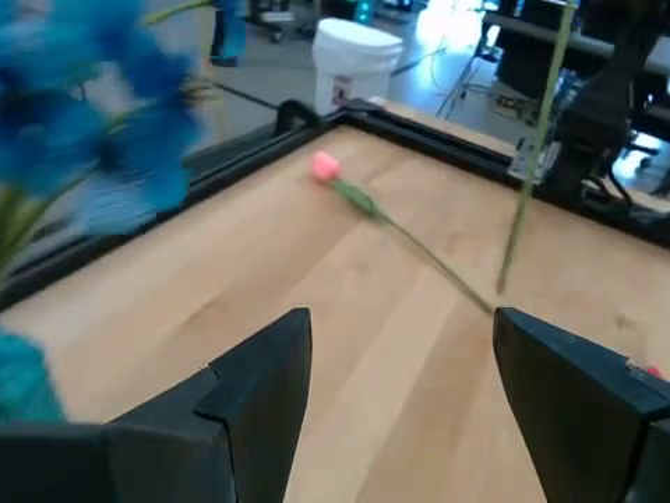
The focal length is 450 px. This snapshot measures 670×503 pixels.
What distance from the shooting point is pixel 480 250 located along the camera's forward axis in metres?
0.530

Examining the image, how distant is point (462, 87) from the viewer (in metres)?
3.670

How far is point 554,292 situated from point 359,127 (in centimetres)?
42.2

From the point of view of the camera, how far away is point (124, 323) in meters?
0.374

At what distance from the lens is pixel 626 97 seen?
0.552 meters

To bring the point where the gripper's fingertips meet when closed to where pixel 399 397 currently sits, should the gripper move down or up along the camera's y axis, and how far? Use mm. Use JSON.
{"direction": "down", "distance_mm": 95}

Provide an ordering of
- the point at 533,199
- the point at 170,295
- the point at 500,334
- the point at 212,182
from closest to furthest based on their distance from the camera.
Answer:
1. the point at 500,334
2. the point at 170,295
3. the point at 212,182
4. the point at 533,199

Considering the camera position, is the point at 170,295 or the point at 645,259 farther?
the point at 645,259

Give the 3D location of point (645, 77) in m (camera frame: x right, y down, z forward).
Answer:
(0.695, -0.389, 0.967)

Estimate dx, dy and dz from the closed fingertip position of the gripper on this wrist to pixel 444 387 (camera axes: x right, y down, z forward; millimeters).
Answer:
(74, 92, 258)

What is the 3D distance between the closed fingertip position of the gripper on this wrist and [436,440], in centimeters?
25.6

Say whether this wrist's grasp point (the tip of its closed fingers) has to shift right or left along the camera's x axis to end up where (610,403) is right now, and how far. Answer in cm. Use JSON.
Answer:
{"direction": "right", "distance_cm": 2.3}

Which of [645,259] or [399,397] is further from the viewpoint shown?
[645,259]

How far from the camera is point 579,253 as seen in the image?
0.558 metres

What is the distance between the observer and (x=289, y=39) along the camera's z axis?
4366mm

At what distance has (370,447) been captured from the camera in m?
0.316

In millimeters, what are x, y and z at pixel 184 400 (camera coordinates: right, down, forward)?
(-21, 21, 64)

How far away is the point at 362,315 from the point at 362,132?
42.2 centimetres

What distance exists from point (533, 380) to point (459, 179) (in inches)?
24.45

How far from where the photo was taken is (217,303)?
15.92 inches

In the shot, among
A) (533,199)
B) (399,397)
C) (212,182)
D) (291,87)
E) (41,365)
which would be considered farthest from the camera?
(291,87)

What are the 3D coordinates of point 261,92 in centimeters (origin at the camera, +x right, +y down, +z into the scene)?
(-50.7, -110.6, 319.9)

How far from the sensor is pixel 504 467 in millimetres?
318

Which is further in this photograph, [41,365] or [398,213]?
[398,213]

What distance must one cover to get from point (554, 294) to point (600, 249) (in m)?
0.150

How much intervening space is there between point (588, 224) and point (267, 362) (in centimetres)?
66.4

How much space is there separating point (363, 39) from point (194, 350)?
239.5 cm
